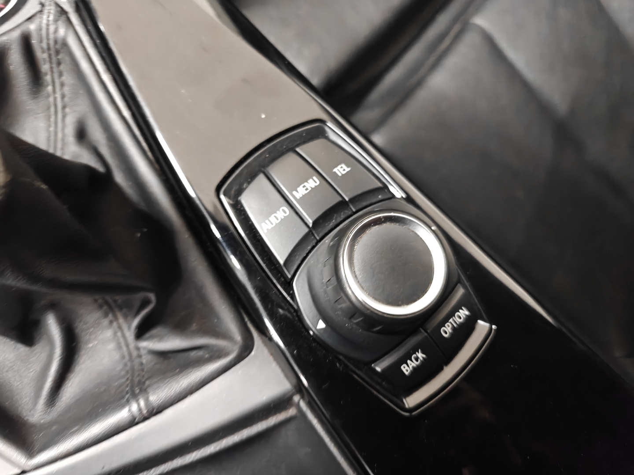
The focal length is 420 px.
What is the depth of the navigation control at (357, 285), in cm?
16.3
